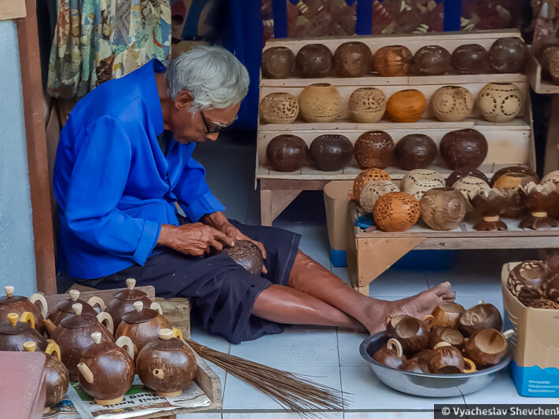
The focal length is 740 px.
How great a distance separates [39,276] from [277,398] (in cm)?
111

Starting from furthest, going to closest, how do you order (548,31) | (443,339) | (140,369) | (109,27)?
(548,31) > (109,27) > (443,339) > (140,369)

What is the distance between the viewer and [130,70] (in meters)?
3.91

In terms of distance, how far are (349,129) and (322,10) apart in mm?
1779

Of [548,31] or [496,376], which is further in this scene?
[548,31]

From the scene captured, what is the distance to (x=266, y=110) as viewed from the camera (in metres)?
4.85

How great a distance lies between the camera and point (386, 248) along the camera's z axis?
3.72m

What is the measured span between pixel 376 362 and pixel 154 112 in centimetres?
141

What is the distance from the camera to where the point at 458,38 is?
5.04 meters

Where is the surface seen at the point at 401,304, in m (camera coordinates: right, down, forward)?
(0.54, 0.43, 3.31)

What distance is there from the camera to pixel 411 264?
424 centimetres

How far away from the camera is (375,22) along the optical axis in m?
6.16

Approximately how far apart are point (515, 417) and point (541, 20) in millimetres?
3223

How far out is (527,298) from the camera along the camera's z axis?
3019 mm

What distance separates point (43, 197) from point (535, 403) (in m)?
2.12

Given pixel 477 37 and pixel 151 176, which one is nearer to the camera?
pixel 151 176

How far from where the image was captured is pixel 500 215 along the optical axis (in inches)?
153

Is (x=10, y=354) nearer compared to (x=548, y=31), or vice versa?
(x=10, y=354)

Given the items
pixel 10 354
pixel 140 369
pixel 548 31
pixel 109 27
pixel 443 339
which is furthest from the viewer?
pixel 548 31

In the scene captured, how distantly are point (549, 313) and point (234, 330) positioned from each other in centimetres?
137

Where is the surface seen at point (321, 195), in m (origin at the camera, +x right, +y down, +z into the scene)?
(0.33, -0.11, 5.75)

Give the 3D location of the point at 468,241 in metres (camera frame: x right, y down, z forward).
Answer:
(0.95, 0.16, 3.72)

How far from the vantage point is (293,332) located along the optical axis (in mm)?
3527
